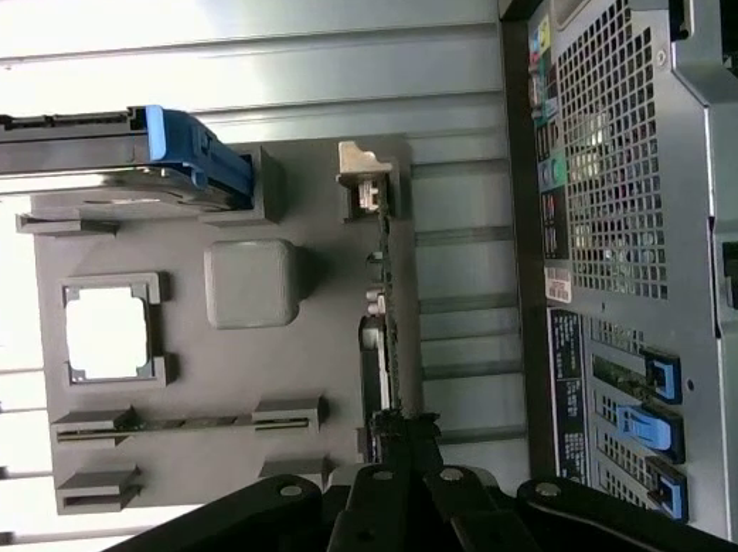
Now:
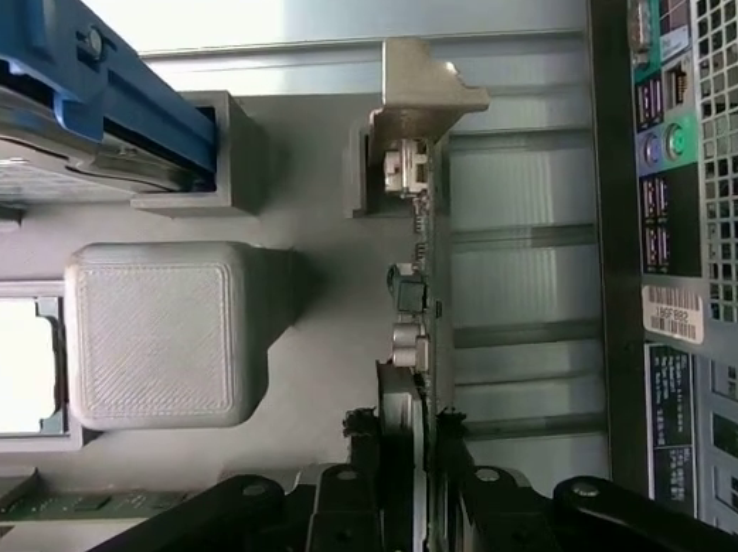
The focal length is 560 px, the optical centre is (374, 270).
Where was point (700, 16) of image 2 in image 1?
[563, 91]
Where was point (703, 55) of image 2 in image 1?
[565, 116]
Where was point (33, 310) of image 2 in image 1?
[129, 293]
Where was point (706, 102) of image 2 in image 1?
[568, 146]
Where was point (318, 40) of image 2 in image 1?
[318, 101]
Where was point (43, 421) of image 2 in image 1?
[138, 369]
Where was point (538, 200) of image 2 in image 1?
[476, 209]
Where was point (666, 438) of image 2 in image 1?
[563, 373]
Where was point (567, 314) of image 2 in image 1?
[495, 289]
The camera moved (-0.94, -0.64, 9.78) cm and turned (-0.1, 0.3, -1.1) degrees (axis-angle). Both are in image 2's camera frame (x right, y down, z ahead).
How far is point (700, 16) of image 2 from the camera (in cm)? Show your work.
Match in image 1: (563, 91)
Lens distortion: small
Corrected for the turn = (563, 91) rotated by (0.1, -0.3, 1.1) degrees = (563, 94)
Shift in x = 563 - 700 = -137 px
Pixels from centre = 563 - 374 = 189 px
Depth = (focal length × move right - pixels from centre × move ahead) / shift = (560 × (-0.94) - 189 × 9.78) / (-137) = (-526.4 - 1848.42) / (-137) = -2374.82 / (-137) = 17.3 cm
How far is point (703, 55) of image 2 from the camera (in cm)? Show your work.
Match in image 1: (565, 116)
Lens distortion: small
Corrected for the turn = (565, 116) rotated by (0.1, -0.3, 1.1) degrees = (565, 119)
Shift in x = 565 - 703 = -138 px
Pixels from centre = 565 - 374 = 191 px
Depth = (focal length × move right - pixels from centre × move ahead) / shift = (560 × (-0.94) - 191 × 9.78) / (-138) = (-526.4 - 1867.98) / (-138) = -2394.38 / (-138) = 17.4 cm
